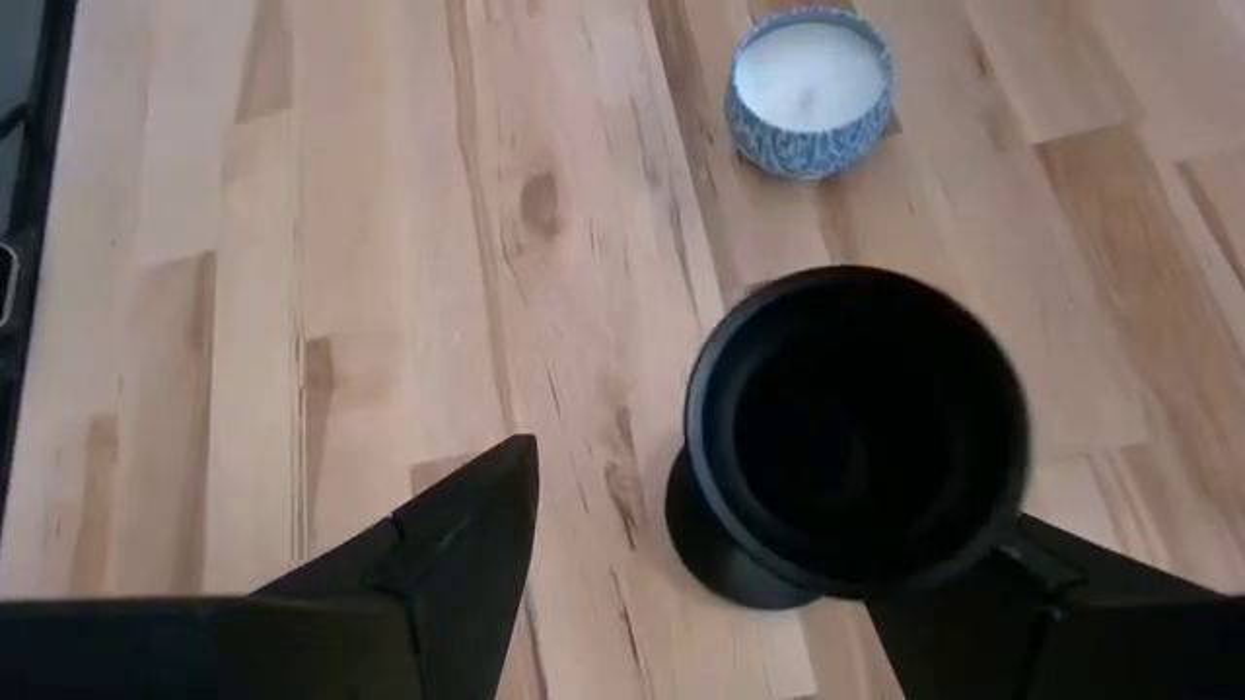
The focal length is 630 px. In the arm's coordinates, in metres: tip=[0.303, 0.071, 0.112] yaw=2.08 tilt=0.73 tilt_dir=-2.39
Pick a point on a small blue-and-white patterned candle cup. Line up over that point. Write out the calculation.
Small blue-and-white patterned candle cup: at (810, 86)
Where the gripper would land: (739, 523)
Error right in the picture ≈ 0.037 m
Error up in the picture ≈ 0.158 m
Picture right, in the arm's axes = (cos(yaw), sin(yaw)) = (cos(2.08), sin(2.08)) = (-0.487, 0.873)
Picture up, in the arm's axes = (-sin(yaw), cos(yaw)) = (-0.873, -0.487)
Move = error right × picture right + error up × picture up = 0.037 × (-0.487, 0.873) + 0.158 × (-0.873, -0.487) = (-0.156, -0.045) m
New position = tip + move = (0.303, 0.071) + (-0.156, -0.045) = (0.147, 0.026) m
Distance to move = √((-0.156)² + (-0.045)²) = 0.162 m
Lined up to begin with (within 0.02 m)? 0.162 ≥ 0.02, so no
